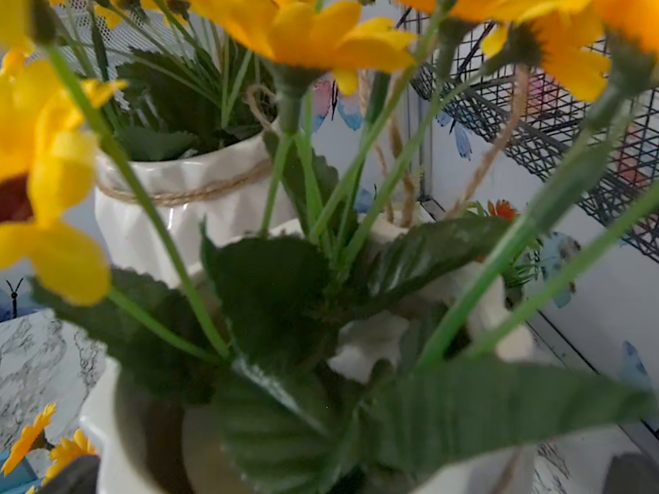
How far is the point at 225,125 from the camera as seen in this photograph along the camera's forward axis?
190 millimetres

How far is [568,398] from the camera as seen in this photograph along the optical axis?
67 mm

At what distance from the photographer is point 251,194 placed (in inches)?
7.26

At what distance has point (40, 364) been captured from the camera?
24.82 inches

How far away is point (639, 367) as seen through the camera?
49.2 centimetres

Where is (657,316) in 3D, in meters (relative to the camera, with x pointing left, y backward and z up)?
(-0.287, -0.456, -0.054)

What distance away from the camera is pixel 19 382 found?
2.003 ft

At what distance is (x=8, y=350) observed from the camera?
2.149 ft

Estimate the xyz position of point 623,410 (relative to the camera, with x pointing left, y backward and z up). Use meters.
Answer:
(-0.035, -0.063, -0.018)

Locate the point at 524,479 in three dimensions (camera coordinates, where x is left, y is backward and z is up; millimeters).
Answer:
(-34, -94, -37)

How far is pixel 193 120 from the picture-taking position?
0.196 meters

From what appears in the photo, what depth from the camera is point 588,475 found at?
45.8 cm
